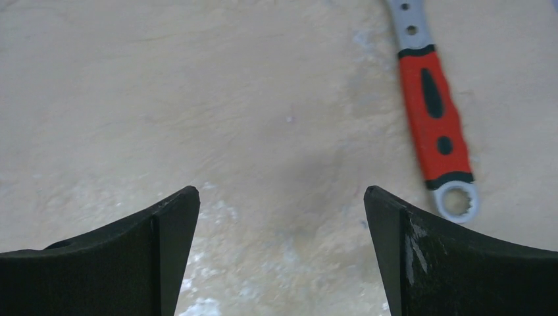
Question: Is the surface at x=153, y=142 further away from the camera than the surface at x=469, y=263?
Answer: Yes

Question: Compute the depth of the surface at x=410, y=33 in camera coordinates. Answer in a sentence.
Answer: The surface at x=410, y=33 has a depth from the camera of 22.5 cm.

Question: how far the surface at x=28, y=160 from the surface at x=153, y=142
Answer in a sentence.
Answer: Measured in 3D, the distance from the surface at x=28, y=160 to the surface at x=153, y=142 is 11.1 cm.

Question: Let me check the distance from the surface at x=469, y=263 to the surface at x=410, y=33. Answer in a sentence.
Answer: From the surface at x=469, y=263 to the surface at x=410, y=33 it is 21.0 cm.

